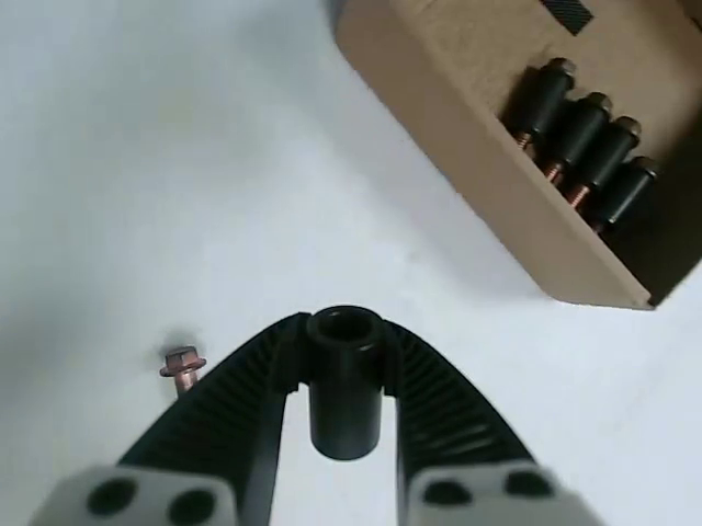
Prompt: What is the depth value of the black sleeve at x=343, y=400 (m)? A rough figure will do.
Response: 0.13 metres.

Prompt: How much distance separates the camera from the spot at x=20, y=345 (m)? A rough figure will do.
Response: 0.21 metres.

Prompt: the camera and the spot at x=313, y=21 less than 0.1 metres apart? (yes/no)
Response: No.

Prompt: Range to the spot at x=467, y=271 (m)? A rough figure will do.
Response: 0.25 metres.

Prompt: Give me the range from the camera to the spot at x=624, y=181. Report lengths in m. A rough figure will do.
Response: 0.26 metres.

Prompt: Can you tell how far the spot at x=45, y=31 is from the camera (m)? A rough figure will do.
Response: 0.22 metres.

Prompt: From this vantage point, how far off is the spot at x=32, y=475 (m)? A rough figure will do.
Response: 0.21 metres.

